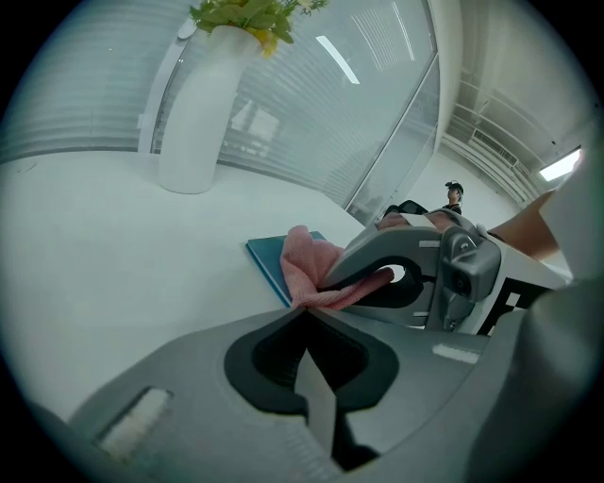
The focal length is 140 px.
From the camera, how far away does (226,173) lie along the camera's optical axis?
12.94 inches

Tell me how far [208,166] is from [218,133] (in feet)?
0.182

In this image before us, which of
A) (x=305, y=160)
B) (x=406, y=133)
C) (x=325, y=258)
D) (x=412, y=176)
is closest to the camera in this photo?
(x=325, y=258)

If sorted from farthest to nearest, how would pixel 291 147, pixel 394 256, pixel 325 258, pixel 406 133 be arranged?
pixel 406 133, pixel 291 147, pixel 325 258, pixel 394 256

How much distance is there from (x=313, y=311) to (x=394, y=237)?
0.280 feet

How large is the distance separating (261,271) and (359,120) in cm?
78.1

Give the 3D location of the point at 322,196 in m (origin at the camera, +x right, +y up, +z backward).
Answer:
(0.098, 0.199, -0.646)

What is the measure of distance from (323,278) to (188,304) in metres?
0.123

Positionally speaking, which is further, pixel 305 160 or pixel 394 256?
pixel 305 160

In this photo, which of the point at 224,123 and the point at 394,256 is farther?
the point at 224,123

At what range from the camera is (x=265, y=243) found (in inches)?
7.15

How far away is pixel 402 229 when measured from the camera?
0.094 meters

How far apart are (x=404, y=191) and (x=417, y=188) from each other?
78.9cm

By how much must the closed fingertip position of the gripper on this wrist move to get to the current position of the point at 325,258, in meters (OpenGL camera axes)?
(0.017, 0.032, -0.039)

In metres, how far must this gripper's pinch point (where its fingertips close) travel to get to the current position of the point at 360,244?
0.065

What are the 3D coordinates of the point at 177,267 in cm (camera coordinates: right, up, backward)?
(-11.3, -2.6, -10.6)

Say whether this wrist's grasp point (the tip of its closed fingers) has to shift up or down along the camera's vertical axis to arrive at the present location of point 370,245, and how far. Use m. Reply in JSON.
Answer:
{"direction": "up", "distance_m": 0.048}

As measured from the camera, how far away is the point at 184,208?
6.40 inches

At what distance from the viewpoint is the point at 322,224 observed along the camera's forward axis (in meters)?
0.361

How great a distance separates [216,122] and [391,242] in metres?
0.264

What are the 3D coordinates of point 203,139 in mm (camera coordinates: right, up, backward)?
(-140, 143, -155)

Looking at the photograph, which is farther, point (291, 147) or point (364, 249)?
point (291, 147)

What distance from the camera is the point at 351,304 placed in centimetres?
11.9

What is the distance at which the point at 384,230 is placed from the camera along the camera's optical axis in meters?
0.103

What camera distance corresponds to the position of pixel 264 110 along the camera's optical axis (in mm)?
322

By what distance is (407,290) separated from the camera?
0.109m

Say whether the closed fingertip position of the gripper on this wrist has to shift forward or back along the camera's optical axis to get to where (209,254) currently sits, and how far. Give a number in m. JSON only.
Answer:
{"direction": "forward", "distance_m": 0.026}
